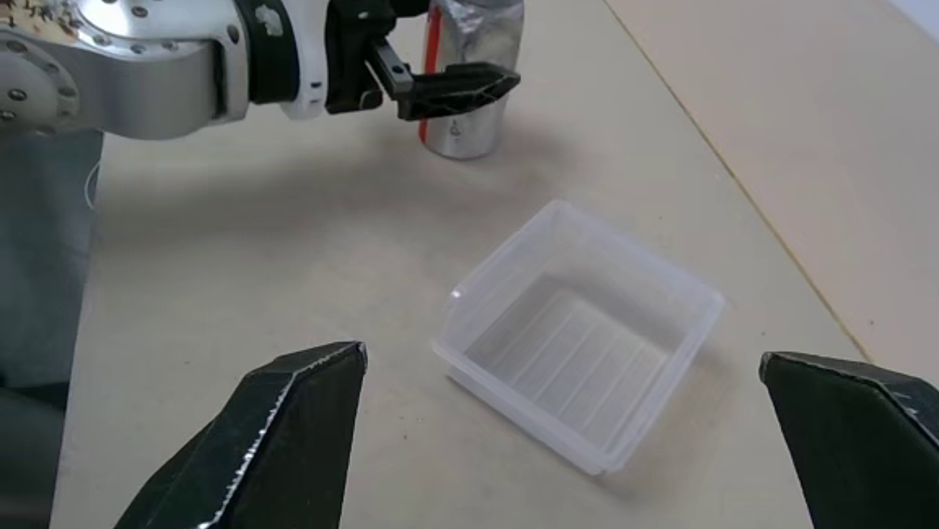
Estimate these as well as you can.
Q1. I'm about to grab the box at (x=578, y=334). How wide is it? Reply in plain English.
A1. The physical width of the box at (x=578, y=334) comes out to 10.3 cm.

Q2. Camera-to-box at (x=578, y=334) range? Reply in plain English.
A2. Seen from the camera, the box at (x=578, y=334) lies at a depth of 32.2 cm.

